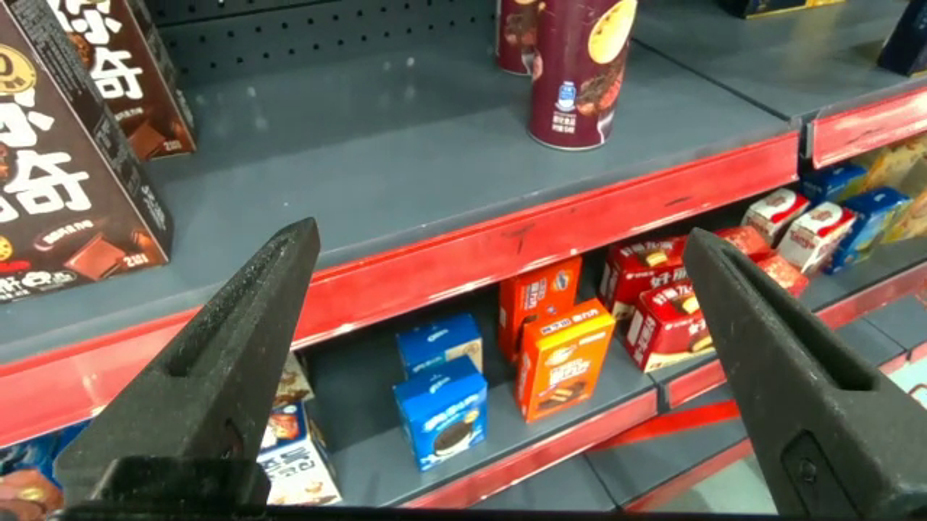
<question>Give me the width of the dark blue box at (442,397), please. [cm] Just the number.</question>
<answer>9.9</answer>
